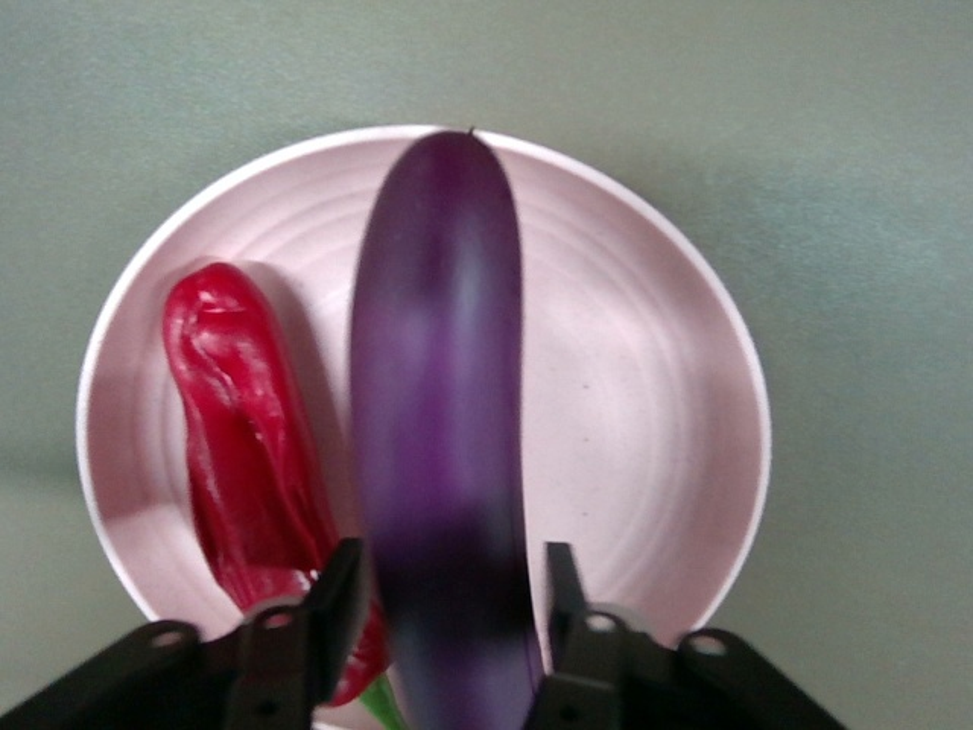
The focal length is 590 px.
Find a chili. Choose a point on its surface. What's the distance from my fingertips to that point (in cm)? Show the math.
Where the fingertips would meet: pixel (454, 594), depth ≈ 16.4 cm
Chili: pixel (242, 443), depth ≈ 15.8 cm
Forward = object depth - fingertip depth = 15.8 - 16.4 = -0.6 cm
Right of the fingertips ≈ -5.7 cm
Down from the fingertips ≈ -4.3 cm
Distance = √(forward² + right² + down²) = √((-0.6)² + (-5.7)² + (-4.3)²) = 7.2 cm
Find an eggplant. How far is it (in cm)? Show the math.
Pixel: (441, 394)
Edges: (351, 437), (520, 428)
Span in the image = √((520 - 351)² + (437 - 428)²) = 169 px
True span ≈ 3.8 cm
Distance = focal length · true span / span in the image = 590 · 3.8 / 169 = 13.3 cm
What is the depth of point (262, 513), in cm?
16.4
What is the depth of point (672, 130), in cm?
16.7
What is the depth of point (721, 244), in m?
0.178
